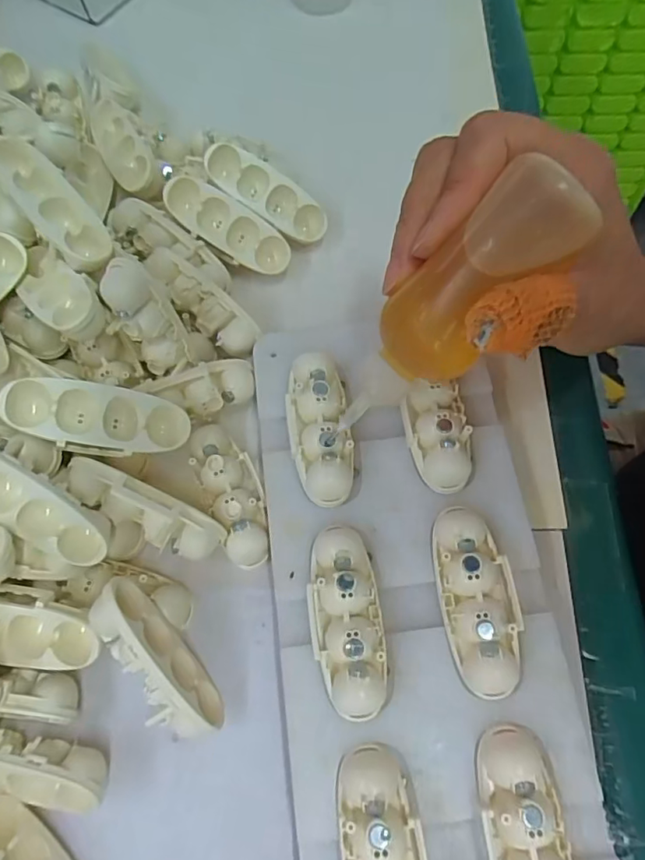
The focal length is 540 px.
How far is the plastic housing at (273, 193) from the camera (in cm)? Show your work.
Edge pixels: (207, 149), (325, 234)
Actual size ≈ 7.1 cm
Size in pixels = sqrt((325 - 207)^2 + (234 - 149)^2) = 145 px
Distance from the camera = focal length * actual size / size in pixels = 540 * 7.1 / 145 = 26.4 cm
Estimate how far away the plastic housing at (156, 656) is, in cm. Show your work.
Edge pixels: (111, 578), (201, 735)
Actual size ≈ 6.3 cm
Size in pixels = sqrt((201 - 111)^2 + (735 - 578)^2) = 181 px
Distance from the camera = focal length * actual size / size in pixels = 540 * 6.3 / 181 = 18.8 cm
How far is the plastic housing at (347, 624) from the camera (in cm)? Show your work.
Edge pixels: (332, 527), (360, 722)
Actual size ≈ 6.9 cm
Size in pixels = sqrt((360 - 332)^2 + (722 - 527)^2) = 197 px
Distance from the camera = focal length * actual size / size in pixels = 540 * 6.9 / 197 = 18.9 cm
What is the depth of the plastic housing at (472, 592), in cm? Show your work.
Edge pixels: (457, 507), (500, 699)
Actual size ≈ 7.0 cm
Size in pixels = sqrt((500 - 457)^2 + (699 - 507)^2) = 197 px
Distance from the camera = focal length * actual size / size in pixels = 540 * 7.0 / 197 = 19.2 cm
